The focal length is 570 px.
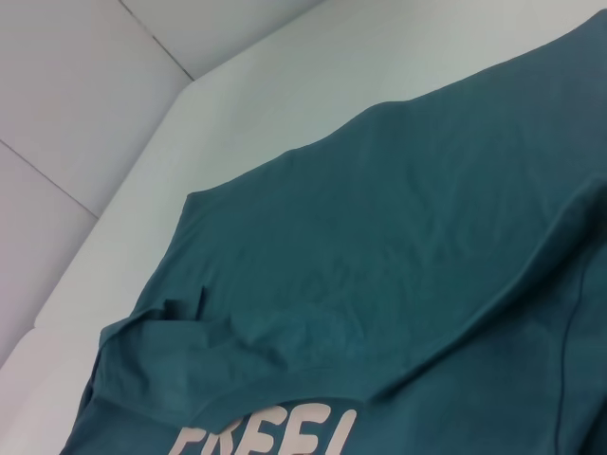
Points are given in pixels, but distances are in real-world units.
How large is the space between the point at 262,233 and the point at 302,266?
3.76 inches

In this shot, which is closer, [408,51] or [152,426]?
[152,426]

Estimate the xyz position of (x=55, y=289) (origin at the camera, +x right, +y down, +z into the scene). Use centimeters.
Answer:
(-39.6, 9.3, 90.7)

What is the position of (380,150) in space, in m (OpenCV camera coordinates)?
(0.067, -0.074, 0.534)

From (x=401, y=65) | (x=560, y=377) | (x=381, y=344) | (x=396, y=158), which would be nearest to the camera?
(x=560, y=377)

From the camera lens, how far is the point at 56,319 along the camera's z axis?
0.816 m

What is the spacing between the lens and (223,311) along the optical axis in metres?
0.529

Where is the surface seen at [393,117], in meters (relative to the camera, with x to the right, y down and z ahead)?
(0.081, -0.109, 0.554)

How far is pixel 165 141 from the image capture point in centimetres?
103.5

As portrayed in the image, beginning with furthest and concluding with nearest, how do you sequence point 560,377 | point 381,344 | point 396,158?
1. point 396,158
2. point 381,344
3. point 560,377

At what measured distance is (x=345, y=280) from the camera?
1.461 ft

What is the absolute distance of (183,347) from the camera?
533 millimetres

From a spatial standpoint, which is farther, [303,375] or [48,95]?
[48,95]

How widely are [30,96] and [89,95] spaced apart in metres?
0.107

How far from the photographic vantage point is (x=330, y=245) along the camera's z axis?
48.9 centimetres

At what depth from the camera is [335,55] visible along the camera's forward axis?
0.772m

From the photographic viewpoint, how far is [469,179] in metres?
0.429

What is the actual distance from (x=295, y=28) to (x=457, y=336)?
29.63 inches

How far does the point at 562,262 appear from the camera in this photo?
1.072 ft

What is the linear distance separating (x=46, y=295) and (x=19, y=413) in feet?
0.879

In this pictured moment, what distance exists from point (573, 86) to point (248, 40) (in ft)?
2.483

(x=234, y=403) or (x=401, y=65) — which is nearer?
(x=234, y=403)

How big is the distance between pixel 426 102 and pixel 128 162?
2.309 feet
